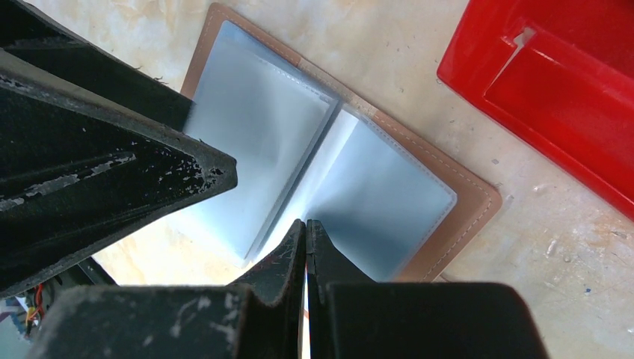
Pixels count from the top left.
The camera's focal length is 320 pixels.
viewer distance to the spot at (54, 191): 3 inches
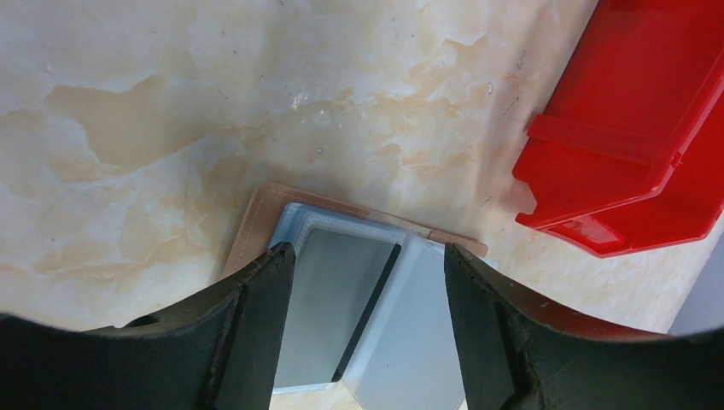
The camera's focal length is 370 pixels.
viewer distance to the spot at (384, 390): 8 inches
